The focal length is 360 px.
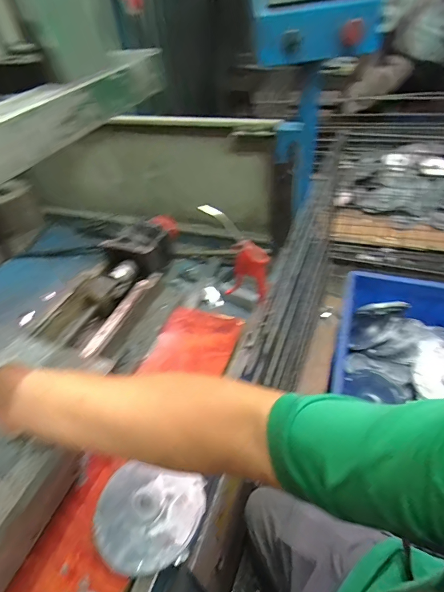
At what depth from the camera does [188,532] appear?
43.4cm

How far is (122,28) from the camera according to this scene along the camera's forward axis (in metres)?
2.040

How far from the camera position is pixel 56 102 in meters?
0.278

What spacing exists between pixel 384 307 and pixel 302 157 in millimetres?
427

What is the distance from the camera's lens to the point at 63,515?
1.583 feet

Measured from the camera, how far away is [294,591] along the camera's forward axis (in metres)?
0.541

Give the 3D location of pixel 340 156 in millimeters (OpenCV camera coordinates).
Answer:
(838, -981, 2545)

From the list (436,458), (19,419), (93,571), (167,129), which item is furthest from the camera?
(167,129)

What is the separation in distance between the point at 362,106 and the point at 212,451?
7.067 ft

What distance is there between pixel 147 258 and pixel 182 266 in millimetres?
157

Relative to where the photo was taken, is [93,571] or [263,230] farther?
[263,230]

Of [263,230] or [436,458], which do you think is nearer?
[436,458]

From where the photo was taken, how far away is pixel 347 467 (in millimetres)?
249

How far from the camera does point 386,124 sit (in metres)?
1.982

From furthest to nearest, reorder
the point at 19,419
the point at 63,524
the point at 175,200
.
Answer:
1. the point at 175,200
2. the point at 63,524
3. the point at 19,419

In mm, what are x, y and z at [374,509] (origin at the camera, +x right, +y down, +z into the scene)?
(103, 144, 243)

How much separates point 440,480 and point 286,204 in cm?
67.1

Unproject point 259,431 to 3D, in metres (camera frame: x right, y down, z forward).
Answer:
(0.033, 0.117, 0.312)

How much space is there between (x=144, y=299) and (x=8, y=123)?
482mm

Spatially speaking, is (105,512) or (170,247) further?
(170,247)

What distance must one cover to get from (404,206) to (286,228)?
1.715 m

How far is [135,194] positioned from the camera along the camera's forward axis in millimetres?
972

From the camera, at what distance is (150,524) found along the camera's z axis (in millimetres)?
450
